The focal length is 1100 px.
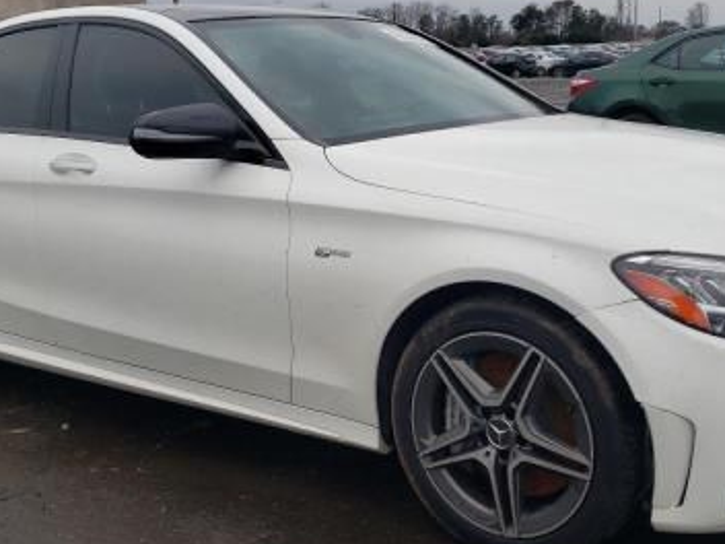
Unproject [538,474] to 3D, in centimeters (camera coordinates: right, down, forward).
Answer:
(49, 57, 306)

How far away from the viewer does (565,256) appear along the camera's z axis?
2850mm

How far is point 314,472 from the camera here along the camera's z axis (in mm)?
3896

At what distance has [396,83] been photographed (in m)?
4.08

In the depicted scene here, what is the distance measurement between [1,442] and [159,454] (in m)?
0.70

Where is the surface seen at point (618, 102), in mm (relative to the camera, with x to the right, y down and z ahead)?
(2551, -1689, 10902)

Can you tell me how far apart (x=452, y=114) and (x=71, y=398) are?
2.12 m

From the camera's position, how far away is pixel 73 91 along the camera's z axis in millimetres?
4328

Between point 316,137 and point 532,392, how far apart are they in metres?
1.12

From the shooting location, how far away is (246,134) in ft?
11.7

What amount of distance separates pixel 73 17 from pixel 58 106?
380 millimetres

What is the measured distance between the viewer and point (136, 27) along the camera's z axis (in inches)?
164

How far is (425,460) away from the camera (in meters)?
3.22

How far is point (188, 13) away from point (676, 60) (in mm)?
7621

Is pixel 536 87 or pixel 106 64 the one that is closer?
pixel 106 64

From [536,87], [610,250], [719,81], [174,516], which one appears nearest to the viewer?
[610,250]

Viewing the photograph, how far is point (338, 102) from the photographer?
3.80 meters

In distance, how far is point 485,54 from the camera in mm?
48258

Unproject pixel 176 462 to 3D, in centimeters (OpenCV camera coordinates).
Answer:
(-68, 69, 404)

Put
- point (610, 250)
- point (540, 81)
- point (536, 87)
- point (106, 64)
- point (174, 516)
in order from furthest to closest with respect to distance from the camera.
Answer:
point (540, 81), point (536, 87), point (106, 64), point (174, 516), point (610, 250)

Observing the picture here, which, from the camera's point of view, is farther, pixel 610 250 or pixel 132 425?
pixel 132 425

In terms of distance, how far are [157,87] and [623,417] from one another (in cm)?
213

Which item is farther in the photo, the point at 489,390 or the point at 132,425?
the point at 132,425
